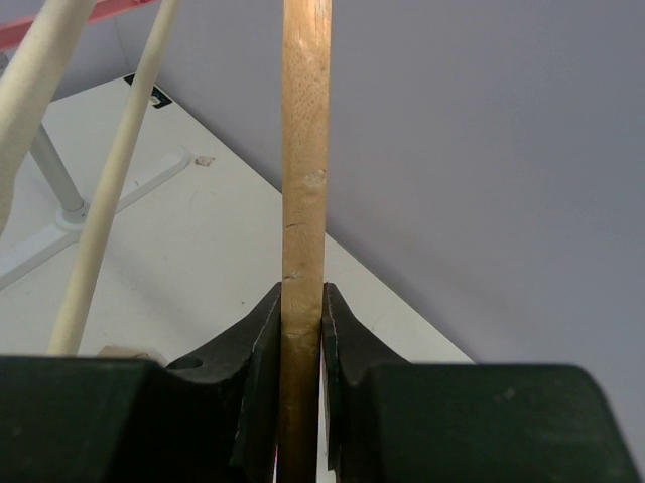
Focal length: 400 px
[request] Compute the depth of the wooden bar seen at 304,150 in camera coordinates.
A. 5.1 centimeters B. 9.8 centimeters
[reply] B
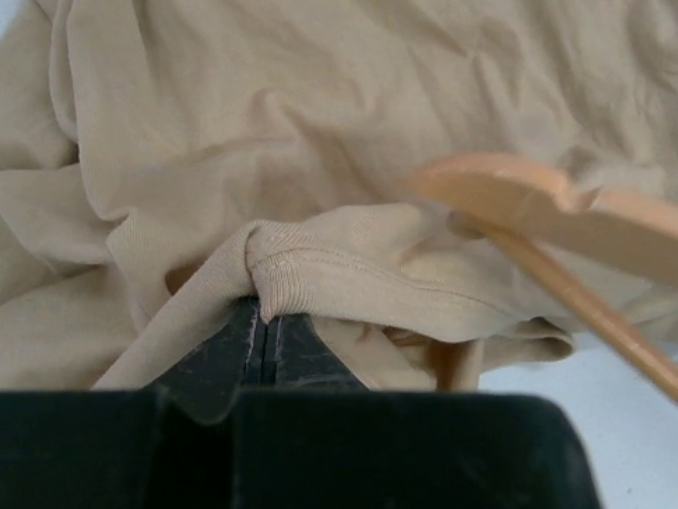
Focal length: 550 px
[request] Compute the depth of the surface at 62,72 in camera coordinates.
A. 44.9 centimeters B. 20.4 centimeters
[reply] B
